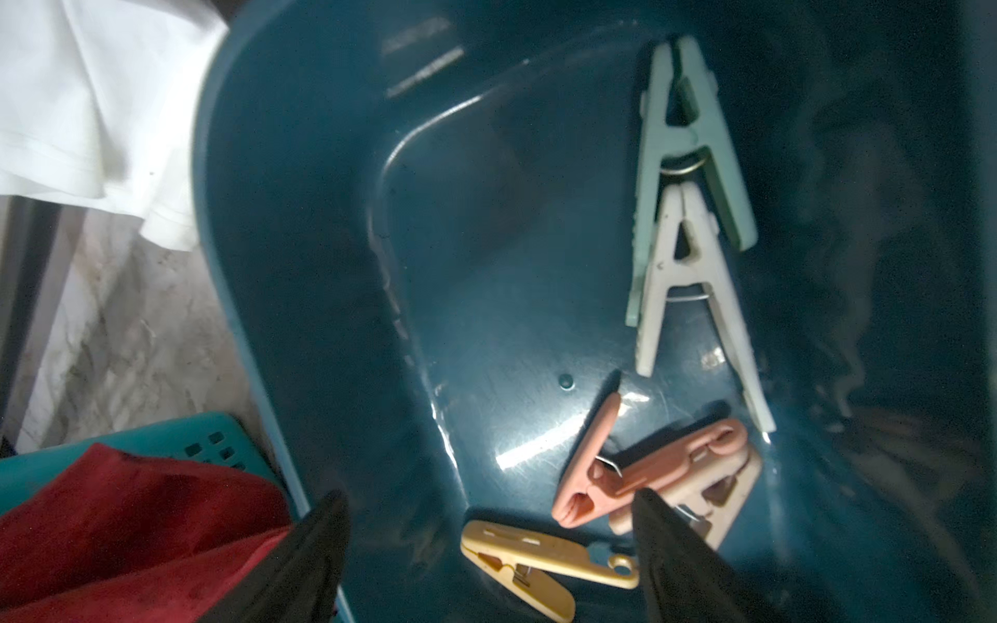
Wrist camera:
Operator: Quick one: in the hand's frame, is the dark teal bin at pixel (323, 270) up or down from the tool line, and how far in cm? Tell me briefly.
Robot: Target offset 4.1cm up.
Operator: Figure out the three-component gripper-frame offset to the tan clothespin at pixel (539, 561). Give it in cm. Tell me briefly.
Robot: 2.0cm to the right, 7.2cm down and 2.8cm forward to get there.
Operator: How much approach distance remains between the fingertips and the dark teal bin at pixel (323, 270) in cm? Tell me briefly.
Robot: 6.1cm along the approach axis.
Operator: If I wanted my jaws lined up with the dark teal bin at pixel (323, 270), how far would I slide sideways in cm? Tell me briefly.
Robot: Approximately 6.4cm to the left.
